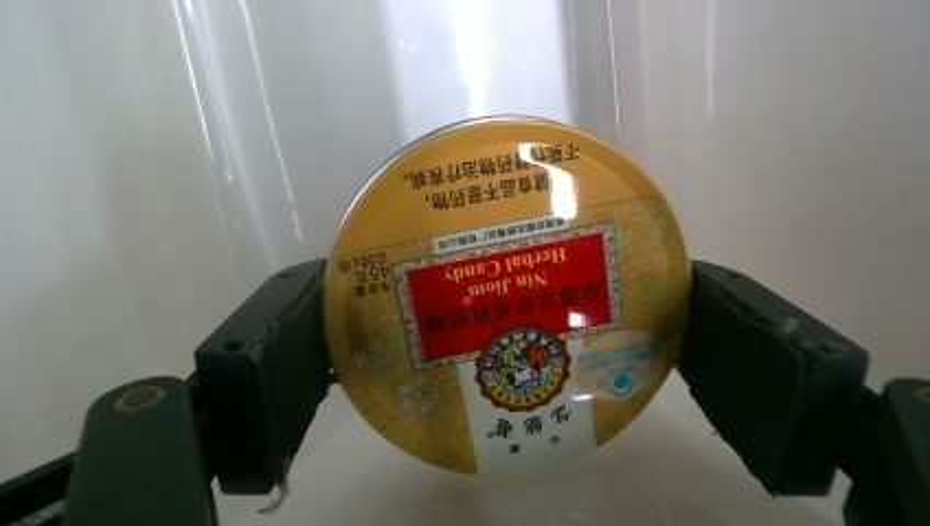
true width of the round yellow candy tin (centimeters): 6.7
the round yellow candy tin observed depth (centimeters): 8.4
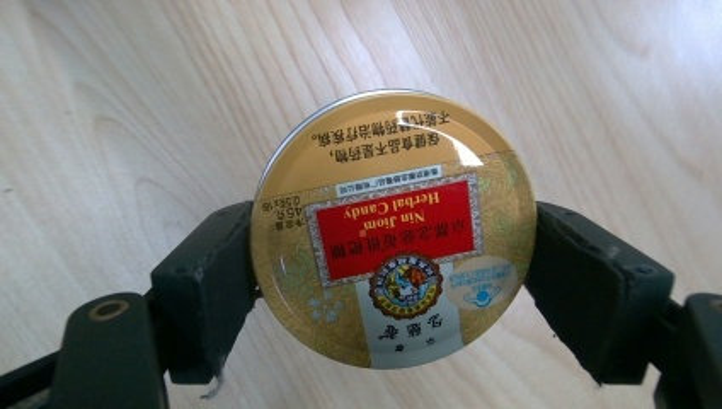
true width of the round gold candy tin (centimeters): 6.7
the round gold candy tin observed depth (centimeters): 8.4
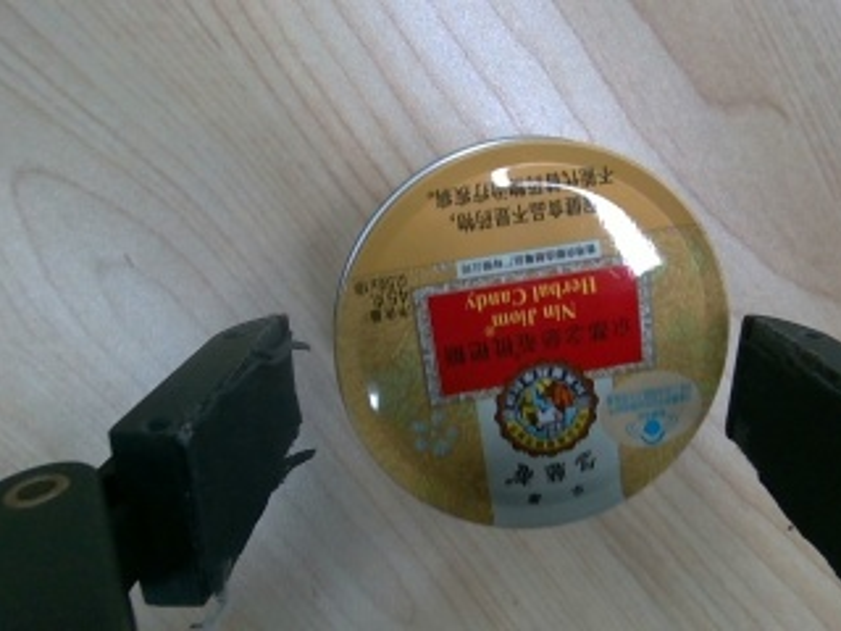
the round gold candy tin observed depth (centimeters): 9.7
